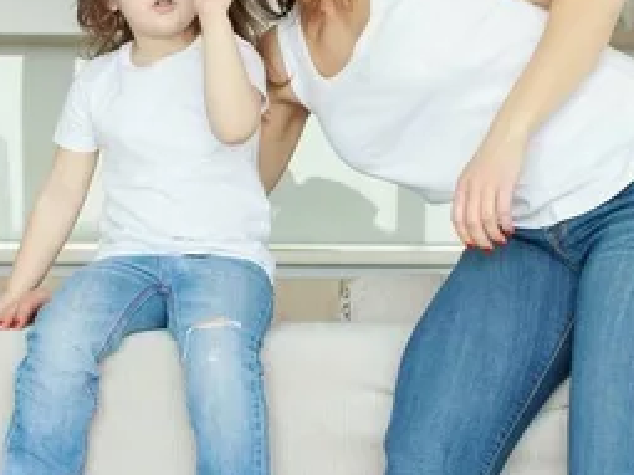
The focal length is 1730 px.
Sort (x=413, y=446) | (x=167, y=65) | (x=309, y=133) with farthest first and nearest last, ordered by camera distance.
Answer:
(x=309, y=133), (x=167, y=65), (x=413, y=446)

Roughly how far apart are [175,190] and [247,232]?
99mm

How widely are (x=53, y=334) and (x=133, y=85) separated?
0.56 meters

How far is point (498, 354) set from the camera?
168 cm

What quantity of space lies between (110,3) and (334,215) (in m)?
2.85

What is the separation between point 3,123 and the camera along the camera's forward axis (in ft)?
16.7

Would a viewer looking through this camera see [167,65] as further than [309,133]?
No

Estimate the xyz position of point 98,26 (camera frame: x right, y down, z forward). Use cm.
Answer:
(-29, -28, 226)

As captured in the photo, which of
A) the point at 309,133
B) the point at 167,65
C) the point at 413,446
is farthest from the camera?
the point at 309,133

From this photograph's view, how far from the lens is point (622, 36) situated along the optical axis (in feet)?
16.2

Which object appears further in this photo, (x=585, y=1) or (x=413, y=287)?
(x=413, y=287)

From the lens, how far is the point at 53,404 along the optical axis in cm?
163

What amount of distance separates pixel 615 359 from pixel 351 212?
345cm

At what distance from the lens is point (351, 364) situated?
1.72 m

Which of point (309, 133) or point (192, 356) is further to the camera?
point (309, 133)

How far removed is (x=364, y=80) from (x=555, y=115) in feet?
0.69

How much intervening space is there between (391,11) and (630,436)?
0.53 metres

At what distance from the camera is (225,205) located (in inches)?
80.3

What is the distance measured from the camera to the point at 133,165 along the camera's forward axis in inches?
83.2

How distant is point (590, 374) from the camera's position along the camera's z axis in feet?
5.36

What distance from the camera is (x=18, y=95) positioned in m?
5.09

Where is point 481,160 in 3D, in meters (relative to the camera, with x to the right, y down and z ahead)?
(0.16, -0.08, 1.72)

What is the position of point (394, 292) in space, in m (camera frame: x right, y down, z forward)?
(0.10, 0.07, 2.28)
